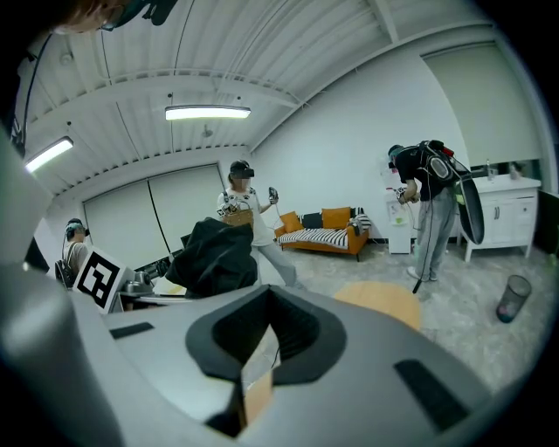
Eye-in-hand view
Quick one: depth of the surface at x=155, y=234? Around 2.12 m.
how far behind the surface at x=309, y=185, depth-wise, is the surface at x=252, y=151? Around 0.85 m.
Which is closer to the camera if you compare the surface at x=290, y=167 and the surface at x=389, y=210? The surface at x=389, y=210.
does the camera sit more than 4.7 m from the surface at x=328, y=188 No.
